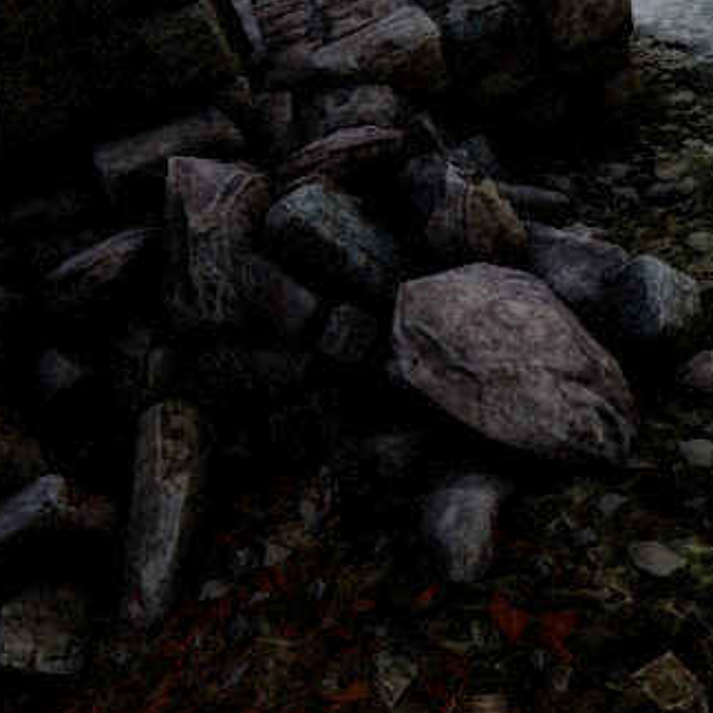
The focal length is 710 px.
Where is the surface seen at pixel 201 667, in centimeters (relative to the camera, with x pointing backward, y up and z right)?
(-201, -85, -41)

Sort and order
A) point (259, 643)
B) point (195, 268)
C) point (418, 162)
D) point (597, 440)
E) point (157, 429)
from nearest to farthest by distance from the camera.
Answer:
point (259, 643)
point (597, 440)
point (157, 429)
point (195, 268)
point (418, 162)

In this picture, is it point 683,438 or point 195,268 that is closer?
point 683,438

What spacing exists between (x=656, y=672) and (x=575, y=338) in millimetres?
1139

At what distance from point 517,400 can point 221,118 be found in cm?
214

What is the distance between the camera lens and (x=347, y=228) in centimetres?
304

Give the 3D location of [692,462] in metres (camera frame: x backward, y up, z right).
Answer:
(-2.29, -0.36, 1.15)

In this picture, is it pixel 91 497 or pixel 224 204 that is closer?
pixel 91 497

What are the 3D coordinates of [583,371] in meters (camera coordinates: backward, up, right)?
(-2.38, -0.05, 0.80)

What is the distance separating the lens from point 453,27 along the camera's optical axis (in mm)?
4097

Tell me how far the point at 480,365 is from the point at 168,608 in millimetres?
1224

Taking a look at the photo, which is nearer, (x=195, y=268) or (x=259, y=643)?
(x=259, y=643)

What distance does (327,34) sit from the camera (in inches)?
181

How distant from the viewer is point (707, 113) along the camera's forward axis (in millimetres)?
4864

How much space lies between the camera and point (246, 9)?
207 inches

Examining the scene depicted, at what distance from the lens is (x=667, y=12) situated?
7.31 m

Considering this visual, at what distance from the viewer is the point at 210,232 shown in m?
2.96

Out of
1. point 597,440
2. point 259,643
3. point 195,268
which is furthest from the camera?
point 195,268

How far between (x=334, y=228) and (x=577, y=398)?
127 centimetres

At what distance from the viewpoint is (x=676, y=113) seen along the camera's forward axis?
4.96 m

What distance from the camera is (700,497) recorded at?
7.01 feet

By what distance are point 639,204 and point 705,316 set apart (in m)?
1.13

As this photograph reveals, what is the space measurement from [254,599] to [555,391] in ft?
3.77
